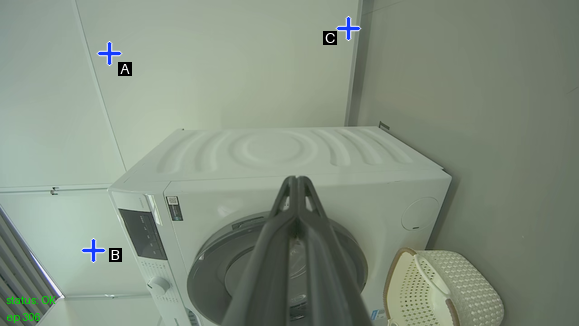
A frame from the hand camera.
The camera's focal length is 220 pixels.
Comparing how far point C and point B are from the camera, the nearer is point C.
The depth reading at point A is 863 millimetres.
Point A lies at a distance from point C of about 992 millimetres.
